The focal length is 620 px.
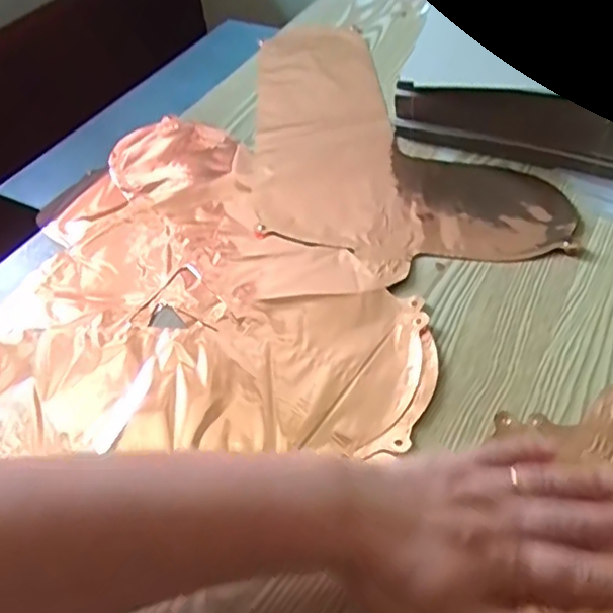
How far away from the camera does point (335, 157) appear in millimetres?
576

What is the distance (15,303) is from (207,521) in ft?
0.944

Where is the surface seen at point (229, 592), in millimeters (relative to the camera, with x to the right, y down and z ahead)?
(-39, 143, 313)

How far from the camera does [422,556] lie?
0.277 metres

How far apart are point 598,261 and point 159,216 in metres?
0.349

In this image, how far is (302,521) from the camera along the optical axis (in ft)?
0.896

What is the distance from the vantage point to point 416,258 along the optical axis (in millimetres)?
472

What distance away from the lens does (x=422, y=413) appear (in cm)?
37.6

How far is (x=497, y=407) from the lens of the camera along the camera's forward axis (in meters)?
0.377

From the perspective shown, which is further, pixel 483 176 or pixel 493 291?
pixel 483 176

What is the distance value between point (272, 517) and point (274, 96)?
1.663 feet

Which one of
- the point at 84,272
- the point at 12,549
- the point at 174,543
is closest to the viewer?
the point at 12,549

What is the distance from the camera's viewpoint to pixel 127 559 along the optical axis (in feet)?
0.841

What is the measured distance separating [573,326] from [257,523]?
0.262m

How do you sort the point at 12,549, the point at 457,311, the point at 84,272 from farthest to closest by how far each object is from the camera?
the point at 84,272 → the point at 457,311 → the point at 12,549

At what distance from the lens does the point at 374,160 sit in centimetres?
56.6

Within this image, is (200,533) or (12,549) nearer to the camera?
(12,549)

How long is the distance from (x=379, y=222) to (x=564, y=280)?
147mm

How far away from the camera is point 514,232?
19.36 inches

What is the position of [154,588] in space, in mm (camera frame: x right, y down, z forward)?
(-64, 119, 263)

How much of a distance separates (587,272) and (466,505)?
23.0 cm

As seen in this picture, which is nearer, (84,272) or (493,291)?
(493,291)

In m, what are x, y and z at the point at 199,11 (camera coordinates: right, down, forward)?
(-0.188, -0.518, 1.095)
